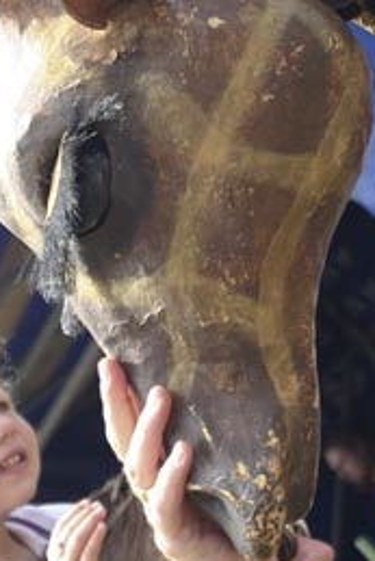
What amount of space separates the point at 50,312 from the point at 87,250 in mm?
3478

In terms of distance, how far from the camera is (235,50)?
1361 millimetres

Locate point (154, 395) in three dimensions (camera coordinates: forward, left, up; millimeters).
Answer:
(1370, 25, -87)

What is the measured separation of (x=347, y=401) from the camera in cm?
598

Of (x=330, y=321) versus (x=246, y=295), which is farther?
(x=330, y=321)

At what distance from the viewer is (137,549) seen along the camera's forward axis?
7.07 feet

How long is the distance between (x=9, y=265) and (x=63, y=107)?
3.12 meters

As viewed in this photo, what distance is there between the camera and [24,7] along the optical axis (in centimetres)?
146

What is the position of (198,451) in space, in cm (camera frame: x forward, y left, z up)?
(136, -1, -13)

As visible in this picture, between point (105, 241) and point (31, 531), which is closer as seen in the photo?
point (105, 241)

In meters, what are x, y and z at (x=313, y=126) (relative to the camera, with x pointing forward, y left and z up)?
(1.38, -0.10, 0.12)

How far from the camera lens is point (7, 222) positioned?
1479 millimetres

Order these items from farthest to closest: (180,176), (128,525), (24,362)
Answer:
(24,362) → (128,525) → (180,176)

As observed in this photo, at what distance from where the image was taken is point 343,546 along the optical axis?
229 inches

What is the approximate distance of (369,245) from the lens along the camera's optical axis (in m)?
5.92

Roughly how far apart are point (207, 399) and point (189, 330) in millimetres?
54

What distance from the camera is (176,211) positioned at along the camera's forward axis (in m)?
1.35

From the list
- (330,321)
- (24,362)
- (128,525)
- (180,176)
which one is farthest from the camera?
(330,321)

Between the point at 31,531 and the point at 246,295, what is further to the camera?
the point at 31,531

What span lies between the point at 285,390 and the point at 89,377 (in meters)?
3.76

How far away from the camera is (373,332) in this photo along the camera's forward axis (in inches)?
237

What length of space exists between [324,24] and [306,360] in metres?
0.26

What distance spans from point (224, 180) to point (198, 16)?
0.13m
